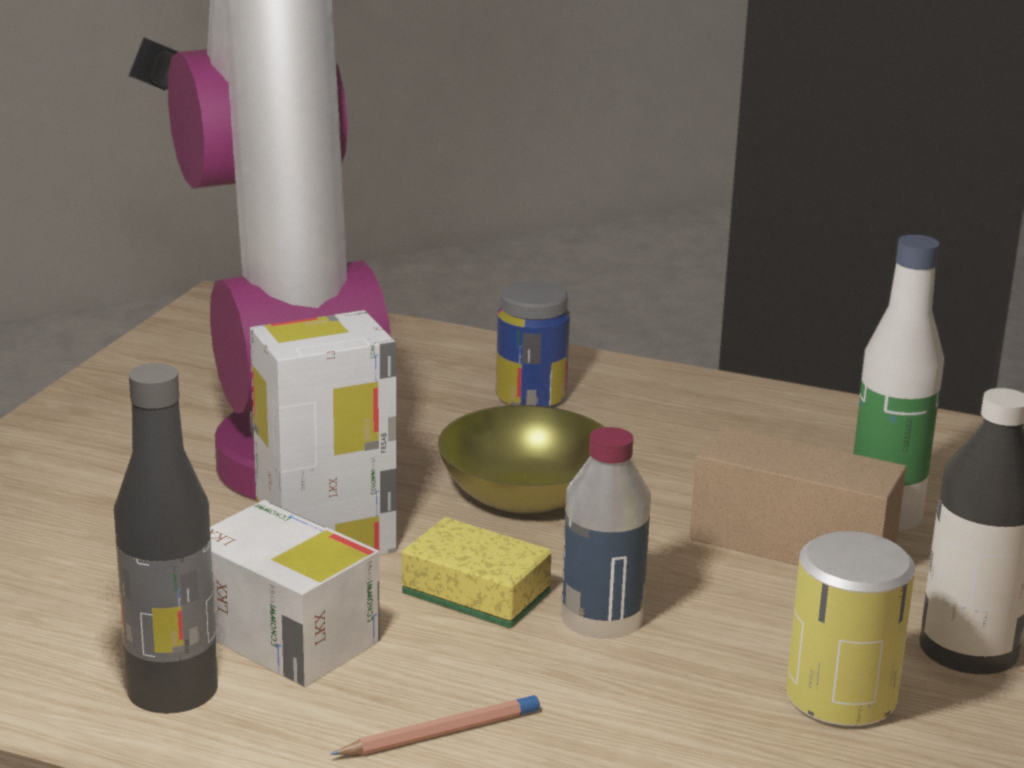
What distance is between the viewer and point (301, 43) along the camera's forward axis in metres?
1.371

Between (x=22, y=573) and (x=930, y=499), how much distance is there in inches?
28.21

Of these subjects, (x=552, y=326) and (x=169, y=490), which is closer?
(x=169, y=490)

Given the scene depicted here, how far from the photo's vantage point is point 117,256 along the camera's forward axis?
4026 millimetres

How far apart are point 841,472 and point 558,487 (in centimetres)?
21.4

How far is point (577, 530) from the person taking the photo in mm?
1280

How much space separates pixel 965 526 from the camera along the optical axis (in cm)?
123.8

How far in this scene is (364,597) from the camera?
1266mm

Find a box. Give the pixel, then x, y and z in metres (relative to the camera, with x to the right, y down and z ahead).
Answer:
[293,592], at (-0.143, 0.137, 1.216)

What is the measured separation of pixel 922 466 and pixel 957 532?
0.663ft

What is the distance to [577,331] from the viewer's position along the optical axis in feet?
13.084

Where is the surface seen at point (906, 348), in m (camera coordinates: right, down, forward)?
(0.298, -0.027, 1.399)

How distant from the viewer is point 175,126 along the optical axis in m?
1.499

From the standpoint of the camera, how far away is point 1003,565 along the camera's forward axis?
124.1cm

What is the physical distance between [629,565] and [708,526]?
0.516ft

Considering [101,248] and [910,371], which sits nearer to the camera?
[910,371]

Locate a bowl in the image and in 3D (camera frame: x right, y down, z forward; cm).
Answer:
(517, 455), at (0.5, 5.9, 153.4)

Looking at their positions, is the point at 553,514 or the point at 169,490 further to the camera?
the point at 553,514

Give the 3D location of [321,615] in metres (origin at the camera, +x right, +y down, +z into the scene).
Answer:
(-0.127, 0.154, 1.234)
